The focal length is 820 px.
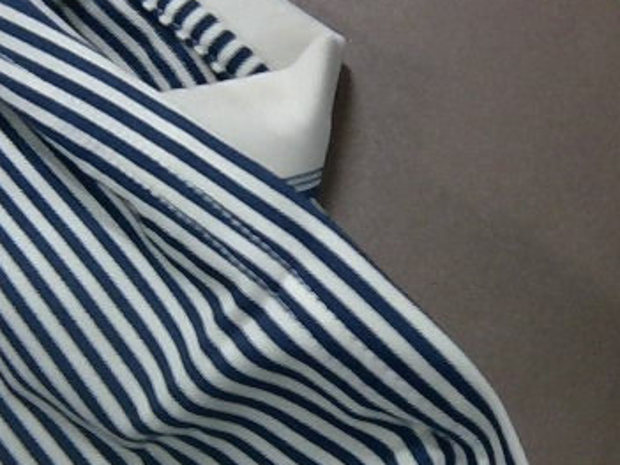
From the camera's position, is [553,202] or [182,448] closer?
[182,448]

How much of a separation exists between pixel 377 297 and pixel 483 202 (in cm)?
4.9

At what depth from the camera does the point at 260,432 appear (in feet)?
0.588

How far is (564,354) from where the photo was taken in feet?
0.623

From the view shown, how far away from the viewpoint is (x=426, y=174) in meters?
0.210

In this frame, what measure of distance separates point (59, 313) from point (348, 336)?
0.234 ft

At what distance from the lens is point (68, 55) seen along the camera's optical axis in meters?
0.205

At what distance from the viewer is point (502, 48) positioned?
22.1cm

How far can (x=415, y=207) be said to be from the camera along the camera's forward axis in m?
0.207

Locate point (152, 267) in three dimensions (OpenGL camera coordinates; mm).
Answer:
(-38, -9, -196)

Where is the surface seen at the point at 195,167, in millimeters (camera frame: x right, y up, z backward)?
(-27, 15, -189)

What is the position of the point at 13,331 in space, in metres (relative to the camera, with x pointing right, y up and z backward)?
(-0.070, -0.023, -0.192)

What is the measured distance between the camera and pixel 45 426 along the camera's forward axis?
7.46 inches

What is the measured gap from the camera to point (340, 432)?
176 mm

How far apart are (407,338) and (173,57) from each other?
10.4cm

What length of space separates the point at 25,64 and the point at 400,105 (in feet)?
0.315

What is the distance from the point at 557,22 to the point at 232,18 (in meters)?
0.087

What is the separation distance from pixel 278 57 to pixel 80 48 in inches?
2.00

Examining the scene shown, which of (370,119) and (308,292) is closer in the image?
(308,292)

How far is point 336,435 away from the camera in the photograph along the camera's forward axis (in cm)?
17.6

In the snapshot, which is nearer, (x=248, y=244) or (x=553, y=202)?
(x=248, y=244)
